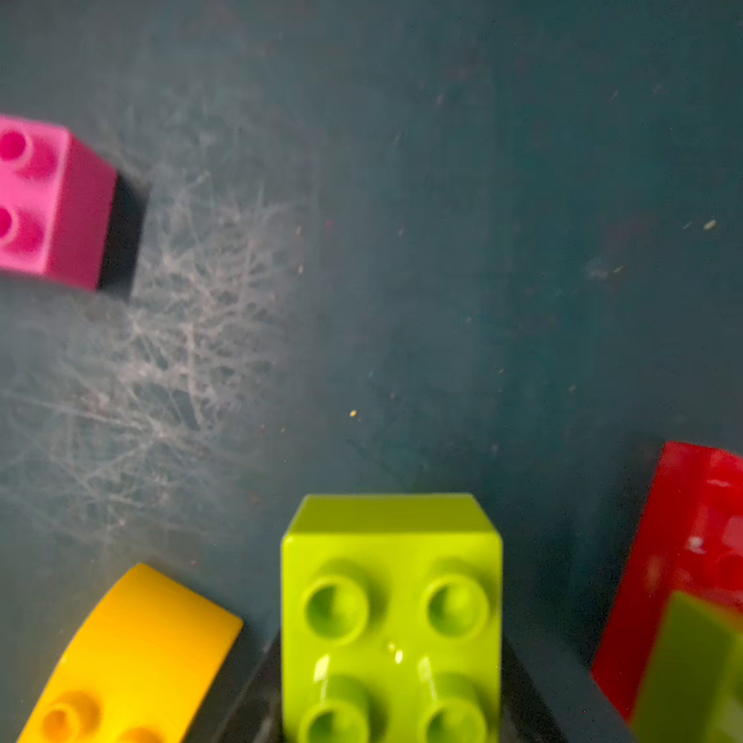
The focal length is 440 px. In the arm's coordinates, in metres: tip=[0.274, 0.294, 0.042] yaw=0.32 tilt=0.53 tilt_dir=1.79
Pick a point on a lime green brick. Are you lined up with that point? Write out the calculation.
Lime green brick: pixel (390, 633)
Going straight down, the gripper lands at: (378, 636)
Error right in the picture ~ -0.001 m
Error up in the picture ~ 0.014 m
Picture right, in the arm's axes = (cos(yaw), sin(yaw)) = (cos(0.32), sin(0.32)) = (0.949, 0.315)
Picture up, in the arm's axes = (-sin(yaw), cos(yaw)) = (-0.315, 0.949)
Move = error right * picture right + error up * picture up = -0.001 * (0.949, 0.315) + 0.014 * (-0.315, 0.949) = (-0.005, 0.013) m
Target = tip + move = (0.274, 0.294) + (-0.005, 0.013) = (0.269, 0.307) m
Distance to move = sqrt((-0.005)**2 + 0.013**2) = 0.014 m
Lined up (within 0.02 m)? 0.014 < 0.02, so yes
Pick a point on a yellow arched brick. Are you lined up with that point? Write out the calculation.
Yellow arched brick: pixel (138, 671)
Going straight down, the gripper lands at: (378, 636)
Error right in the picture ~ -0.055 m
Error up in the picture ~ -0.011 m
Picture right, in the arm's axes = (cos(yaw), sin(yaw)) = (cos(0.32), sin(0.32)) = (0.949, 0.315)
Picture up, in the arm's axes = (-sin(yaw), cos(yaw)) = (-0.315, 0.949)
Move = error right * picture right + error up * picture up = -0.055 * (0.949, 0.315) + (-0.011) * (-0.315, 0.949) = (-0.049, -0.028) m
Target = tip + move = (0.274, 0.294) + (-0.049, -0.028) = (0.225, 0.266) m
Distance to move = sqrt((-0.049)**2 + (-0.028)**2) = 0.056 m
Lined up (within 0.02 m)? 0.056 >= 0.02, so no
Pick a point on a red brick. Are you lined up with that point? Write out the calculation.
Red brick: pixel (725, 543)
Going straight down, the gripper lands at: (378, 636)
Error right in the picture ~ 0.081 m
Error up in the picture ~ 0.018 m
Picture right, in the arm's axes = (cos(yaw), sin(yaw)) = (cos(0.32), sin(0.32)) = (0.949, 0.315)
Picture up, in the arm's axes = (-sin(yaw), cos(yaw)) = (-0.315, 0.949)
Move = error right * picture right + error up * picture up = 0.081 * (0.949, 0.315) + 0.018 * (-0.315, 0.949) = (0.071, 0.043) m
Target = tip + move = (0.274, 0.294) + (0.071, 0.043) = (0.345, 0.337) m
Distance to move = sqrt(0.071**2 + 0.043**2) = 0.083 m
Lined up (within 0.02 m)? 0.083 >= 0.02, so no
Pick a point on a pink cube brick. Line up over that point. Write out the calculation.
Pink cube brick: pixel (4, 193)
Going straight down, the gripper lands at: (378, 636)
Error right in the picture ~ -0.088 m
Error up in the picture ~ 0.091 m
Picture right, in the arm's axes = (cos(yaw), sin(yaw)) = (cos(0.32), sin(0.32)) = (0.949, 0.315)
Picture up, in the arm's axes = (-sin(yaw), cos(yaw)) = (-0.315, 0.949)
Move = error right * picture right + error up * picture up = -0.088 * (0.949, 0.315) + 0.091 * (-0.315, 0.949) = (-0.112, 0.059) m
Target = tip + move = (0.274, 0.294) + (-0.112, 0.059) = (0.162, 0.353) m
Distance to move = sqrt((-0.112)**2 + 0.059**2) = 0.127 m
Lined up before moving (within 0.02 m)? 0.127 >= 0.02, so no
